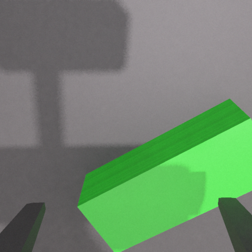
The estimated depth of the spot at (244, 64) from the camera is one hundred sixty-one millimetres.
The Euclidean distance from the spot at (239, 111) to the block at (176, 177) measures forty-eight millimetres.
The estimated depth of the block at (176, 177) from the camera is one hundred fifty-two millimetres.
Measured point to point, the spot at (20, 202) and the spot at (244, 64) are one hundred sixty-seven millimetres apart.
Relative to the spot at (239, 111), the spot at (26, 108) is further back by twenty-three millimetres.
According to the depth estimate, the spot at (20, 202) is one hundred ninety-nine millimetres from the camera.
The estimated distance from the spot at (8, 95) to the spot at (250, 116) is one hundred forty-three millimetres.
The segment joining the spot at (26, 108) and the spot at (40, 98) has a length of eleven millimetres.
